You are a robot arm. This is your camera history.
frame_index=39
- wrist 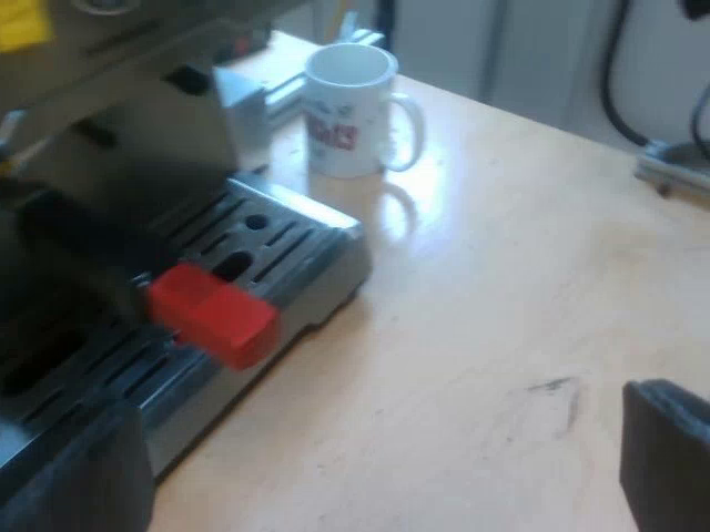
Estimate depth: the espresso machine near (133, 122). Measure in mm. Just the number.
427

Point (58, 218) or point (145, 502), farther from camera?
point (58, 218)

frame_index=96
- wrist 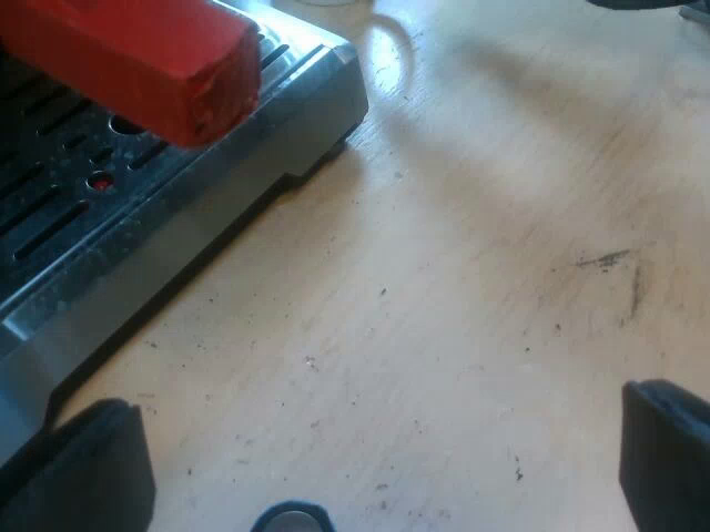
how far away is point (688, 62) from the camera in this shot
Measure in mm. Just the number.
472

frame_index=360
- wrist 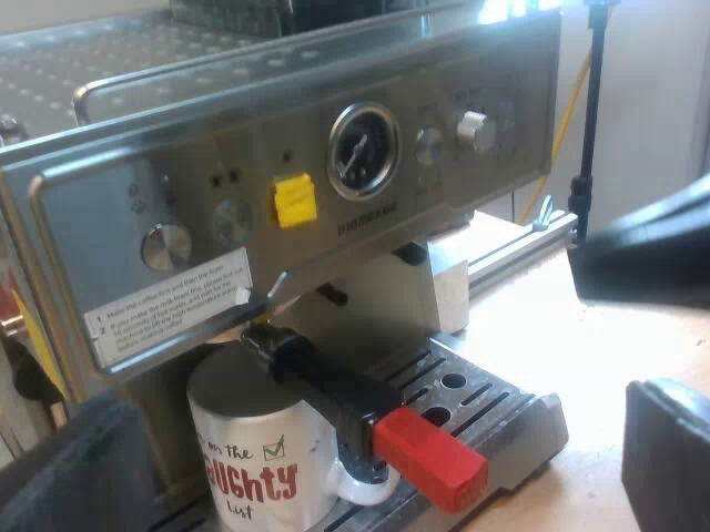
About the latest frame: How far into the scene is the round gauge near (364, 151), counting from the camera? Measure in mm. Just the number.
318

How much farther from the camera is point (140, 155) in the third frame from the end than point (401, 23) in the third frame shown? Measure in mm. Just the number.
117

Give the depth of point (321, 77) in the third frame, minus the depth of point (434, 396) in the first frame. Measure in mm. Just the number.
-157

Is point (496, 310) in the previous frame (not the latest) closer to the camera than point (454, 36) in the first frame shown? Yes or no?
Yes.

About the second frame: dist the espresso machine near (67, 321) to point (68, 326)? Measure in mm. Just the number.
2

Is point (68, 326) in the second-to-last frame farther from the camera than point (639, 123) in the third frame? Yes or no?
No.

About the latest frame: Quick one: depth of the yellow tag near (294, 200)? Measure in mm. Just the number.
293

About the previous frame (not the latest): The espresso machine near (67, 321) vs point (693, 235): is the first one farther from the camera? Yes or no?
No.

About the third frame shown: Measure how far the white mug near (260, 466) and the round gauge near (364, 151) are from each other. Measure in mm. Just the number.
179

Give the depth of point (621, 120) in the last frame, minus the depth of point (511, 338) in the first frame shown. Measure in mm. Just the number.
872

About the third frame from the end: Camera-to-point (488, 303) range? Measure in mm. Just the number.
510

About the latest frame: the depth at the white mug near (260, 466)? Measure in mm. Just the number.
368

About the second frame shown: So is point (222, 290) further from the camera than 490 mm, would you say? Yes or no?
No.

